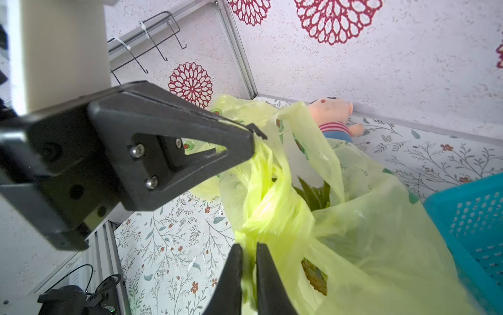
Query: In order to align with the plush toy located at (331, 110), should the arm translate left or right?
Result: Right
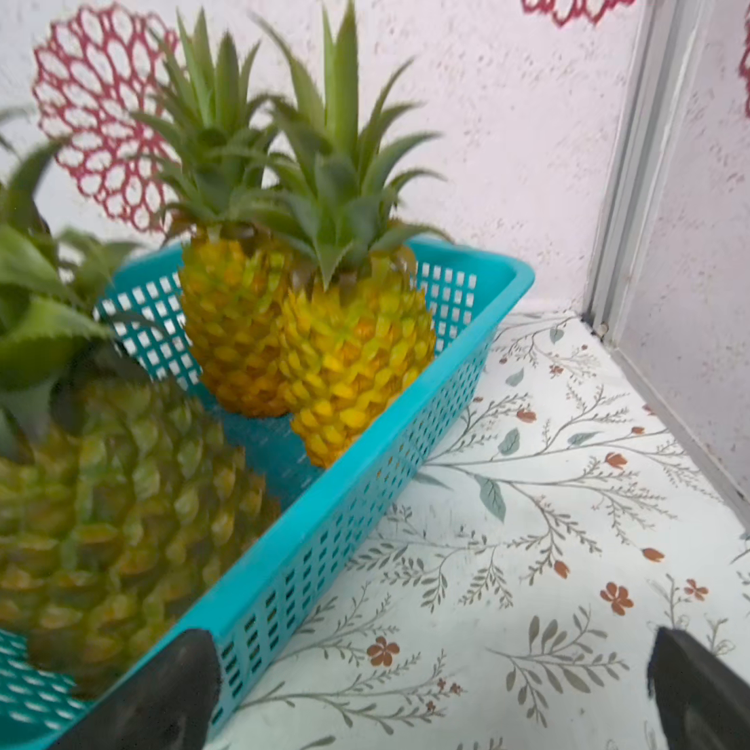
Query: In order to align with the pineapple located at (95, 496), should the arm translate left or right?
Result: Left
